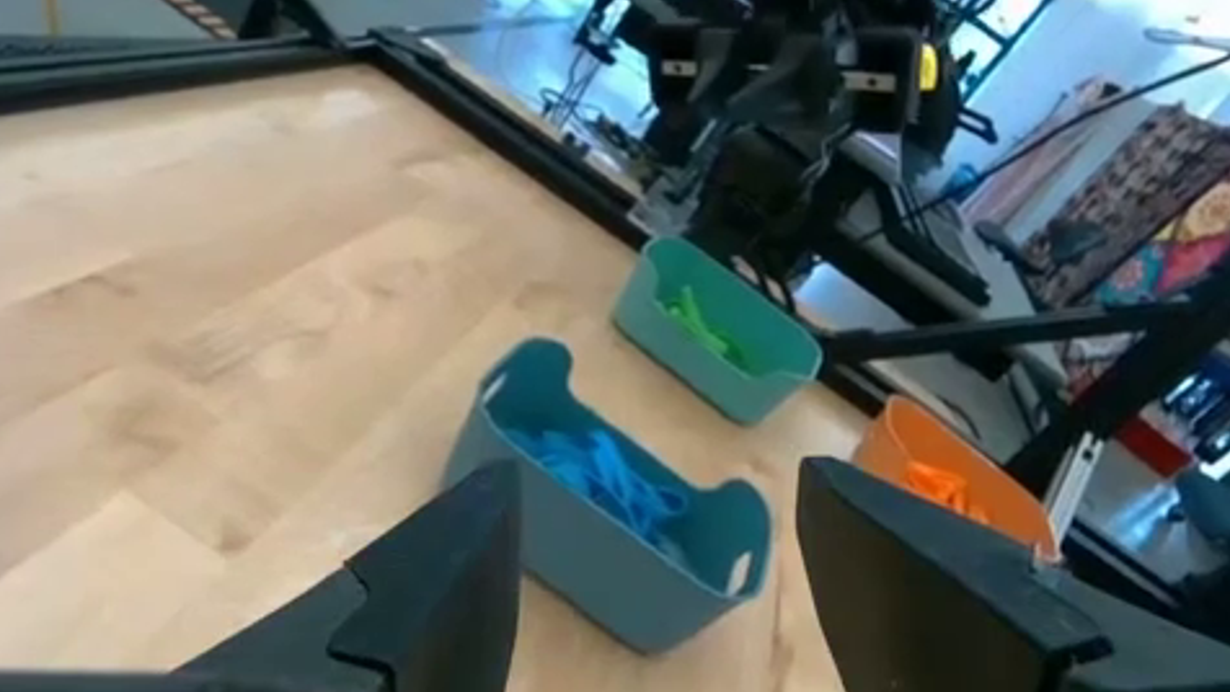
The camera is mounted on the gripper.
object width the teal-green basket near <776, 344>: 14.0 centimeters.
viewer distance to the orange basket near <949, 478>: 67.6 centimeters.
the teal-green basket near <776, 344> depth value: 67.6 centimeters.
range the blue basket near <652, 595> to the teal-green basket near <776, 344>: 35.8 centimeters.
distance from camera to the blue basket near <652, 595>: 36.2 centimeters.
